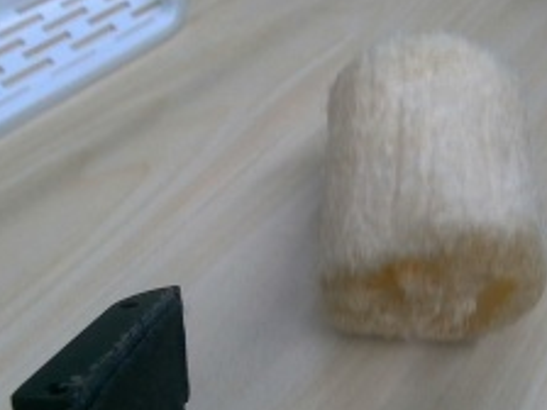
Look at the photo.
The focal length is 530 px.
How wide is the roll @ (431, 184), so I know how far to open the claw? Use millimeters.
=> 53
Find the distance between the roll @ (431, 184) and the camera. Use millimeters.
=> 121
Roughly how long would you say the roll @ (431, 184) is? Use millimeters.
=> 87
